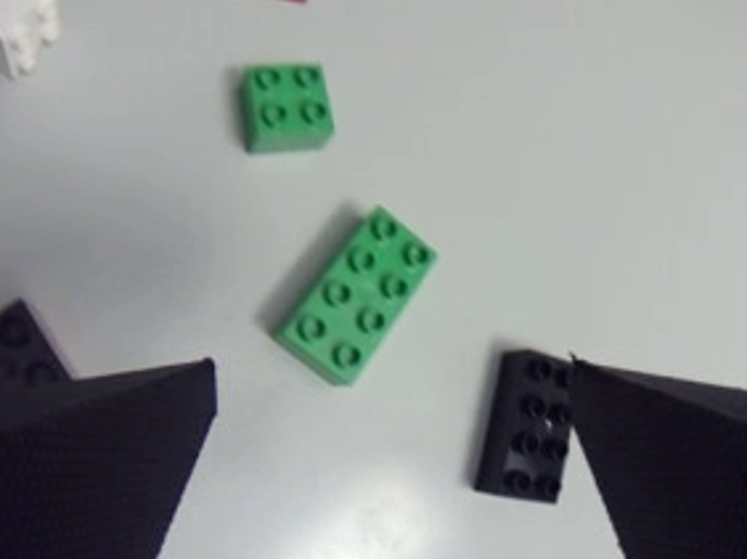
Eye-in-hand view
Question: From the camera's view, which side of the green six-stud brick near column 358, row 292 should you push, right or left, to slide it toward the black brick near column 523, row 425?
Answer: left

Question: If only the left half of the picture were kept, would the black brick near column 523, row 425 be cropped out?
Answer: yes

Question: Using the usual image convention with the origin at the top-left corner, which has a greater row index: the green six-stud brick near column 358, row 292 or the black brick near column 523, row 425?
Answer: the black brick

